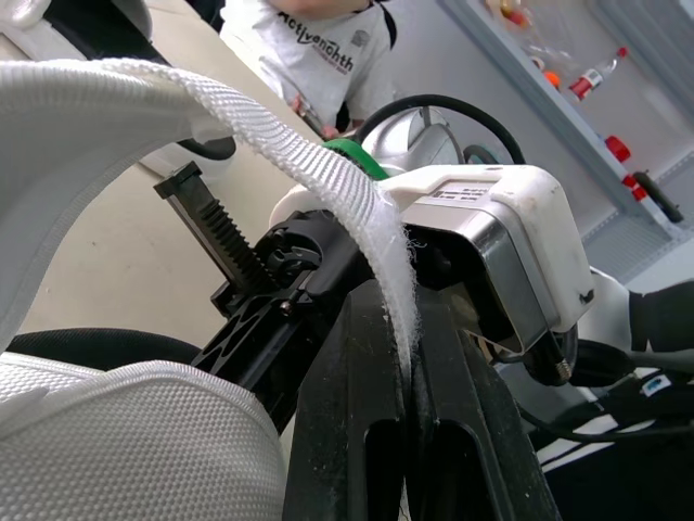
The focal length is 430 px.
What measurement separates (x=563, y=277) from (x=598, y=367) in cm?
18.1

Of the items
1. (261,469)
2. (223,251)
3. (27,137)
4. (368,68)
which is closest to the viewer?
(27,137)

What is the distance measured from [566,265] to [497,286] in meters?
0.03

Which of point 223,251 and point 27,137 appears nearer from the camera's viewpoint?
point 27,137

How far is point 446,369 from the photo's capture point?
6.3 centimetres

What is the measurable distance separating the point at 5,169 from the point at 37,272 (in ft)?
0.08

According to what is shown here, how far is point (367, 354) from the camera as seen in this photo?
6.5 cm

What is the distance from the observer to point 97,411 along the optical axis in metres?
0.08

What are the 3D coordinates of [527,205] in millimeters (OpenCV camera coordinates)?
(44, -14, 106)

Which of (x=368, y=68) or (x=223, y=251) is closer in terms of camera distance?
(x=223, y=251)

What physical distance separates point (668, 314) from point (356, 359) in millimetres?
275

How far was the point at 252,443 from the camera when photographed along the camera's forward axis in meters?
0.09

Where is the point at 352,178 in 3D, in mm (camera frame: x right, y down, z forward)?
(1, -14, 71)

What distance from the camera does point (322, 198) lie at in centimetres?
6.6

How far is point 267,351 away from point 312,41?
1.01 meters

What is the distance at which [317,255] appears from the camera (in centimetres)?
13.2

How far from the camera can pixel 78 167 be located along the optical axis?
0.08 m

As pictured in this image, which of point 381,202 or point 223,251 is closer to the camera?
point 381,202

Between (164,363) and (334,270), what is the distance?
0.05 metres

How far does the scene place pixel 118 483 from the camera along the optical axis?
74 millimetres

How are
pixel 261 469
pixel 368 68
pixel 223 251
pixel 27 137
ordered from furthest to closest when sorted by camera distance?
pixel 368 68 > pixel 223 251 > pixel 261 469 > pixel 27 137

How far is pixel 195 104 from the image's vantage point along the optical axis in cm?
7.0

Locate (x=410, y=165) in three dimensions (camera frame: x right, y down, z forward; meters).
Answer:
(0.026, -0.041, 0.184)
